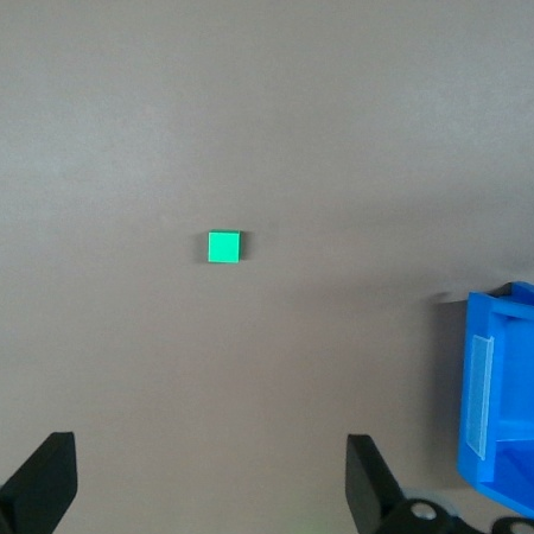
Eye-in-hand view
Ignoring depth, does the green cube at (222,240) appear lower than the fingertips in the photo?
no
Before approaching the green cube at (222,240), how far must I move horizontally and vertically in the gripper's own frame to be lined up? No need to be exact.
left by 1 cm, up by 9 cm
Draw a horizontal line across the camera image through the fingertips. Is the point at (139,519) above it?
no
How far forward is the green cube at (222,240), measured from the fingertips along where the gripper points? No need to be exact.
42 cm
